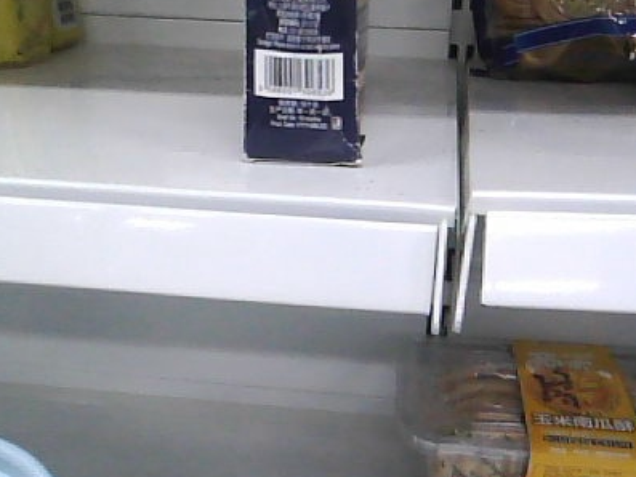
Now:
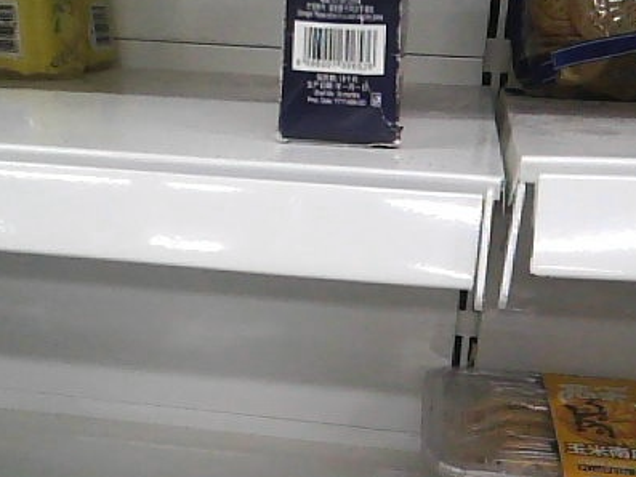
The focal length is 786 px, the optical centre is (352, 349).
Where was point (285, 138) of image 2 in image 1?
[251, 158]
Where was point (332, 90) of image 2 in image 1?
[294, 115]
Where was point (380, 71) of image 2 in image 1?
[339, 96]
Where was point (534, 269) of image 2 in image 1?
[484, 301]
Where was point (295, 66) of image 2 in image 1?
[258, 92]
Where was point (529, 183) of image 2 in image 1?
[480, 215]
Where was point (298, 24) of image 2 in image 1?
[259, 53]
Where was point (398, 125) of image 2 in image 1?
[358, 142]
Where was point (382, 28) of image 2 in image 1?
[339, 56]
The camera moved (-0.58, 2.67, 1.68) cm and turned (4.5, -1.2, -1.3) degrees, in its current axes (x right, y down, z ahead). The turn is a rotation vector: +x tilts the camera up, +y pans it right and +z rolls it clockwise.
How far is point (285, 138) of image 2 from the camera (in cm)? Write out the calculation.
Match in image 1: (251, 158)
Lens distortion: small
Corrected for the turn = (251, 158) rotated by (-4.5, 1.2, 1.3) degrees = (273, 221)
Disparity in y = 221 - 138 = 83 px
Pixels from centre = 221 - 349 = -128 px
Depth = (focal length * move down - pixels from centre * move ahead) / disparity = (786 * 2.67 - (-128) * 1.68) / 83 = (2098.62 - (-215.04)) / 83 = 2313.66 / 83 = 27.9 cm
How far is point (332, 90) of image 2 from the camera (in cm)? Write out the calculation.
Match in image 1: (294, 115)
Lens distortion: small
Corrected for the turn = (294, 115) rotated by (-4.5, 1.2, 1.3) degrees = (316, 180)
Disparity in y = 180 - 90 = 90 px
Pixels from centre = 180 - 349 = -169 px
Depth = (focal length * move down - pixels from centre * move ahead) / disparity = (786 * 2.67 - (-169) * 1.68) / 90 = (2098.62 - (-283.92)) / 90 = 2382.54 / 90 = 26.5 cm
